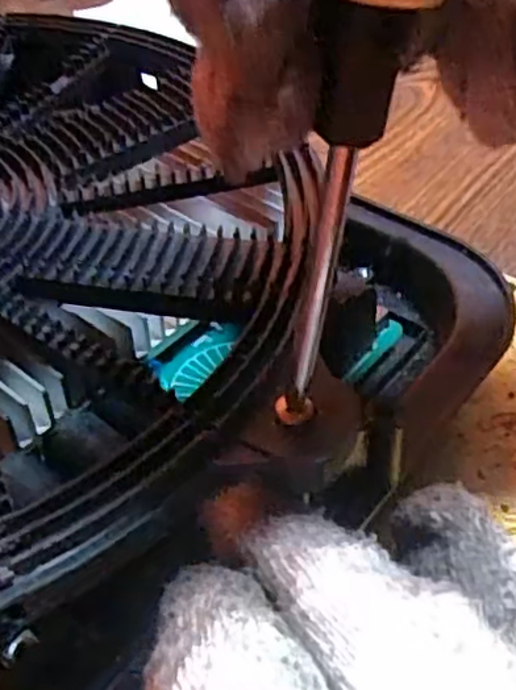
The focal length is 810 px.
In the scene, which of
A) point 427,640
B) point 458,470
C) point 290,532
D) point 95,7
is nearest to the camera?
point 427,640

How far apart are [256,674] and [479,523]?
0.212ft

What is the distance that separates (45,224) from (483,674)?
0.146 meters

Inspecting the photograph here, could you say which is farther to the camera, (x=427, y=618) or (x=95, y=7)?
(x=95, y=7)

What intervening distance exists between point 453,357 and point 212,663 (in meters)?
0.135

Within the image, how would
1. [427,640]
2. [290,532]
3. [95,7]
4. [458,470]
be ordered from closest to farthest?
[427,640], [290,532], [458,470], [95,7]

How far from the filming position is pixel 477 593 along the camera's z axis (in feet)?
0.524

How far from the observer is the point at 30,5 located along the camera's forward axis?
0.482 metres

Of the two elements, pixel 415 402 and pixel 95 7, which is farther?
pixel 95 7

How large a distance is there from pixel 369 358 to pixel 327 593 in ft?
0.390

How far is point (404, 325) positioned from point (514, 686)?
0.491 feet

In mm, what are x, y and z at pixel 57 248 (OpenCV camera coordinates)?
(-51, -25, 204)

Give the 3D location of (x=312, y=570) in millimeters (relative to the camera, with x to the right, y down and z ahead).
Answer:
(10, 40, 147)

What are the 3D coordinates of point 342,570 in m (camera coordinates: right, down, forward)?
(0.015, 0.039, 0.146)

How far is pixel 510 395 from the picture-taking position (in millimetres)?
252

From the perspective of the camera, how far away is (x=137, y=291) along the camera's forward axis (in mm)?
193

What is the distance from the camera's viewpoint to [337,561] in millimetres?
147

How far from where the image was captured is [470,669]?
12.8cm

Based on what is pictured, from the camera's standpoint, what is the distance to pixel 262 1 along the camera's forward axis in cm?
9.8

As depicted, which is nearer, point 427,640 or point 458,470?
point 427,640

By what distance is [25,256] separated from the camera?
20.1cm

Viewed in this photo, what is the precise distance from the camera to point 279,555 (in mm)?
154

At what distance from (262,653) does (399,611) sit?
2.5 cm
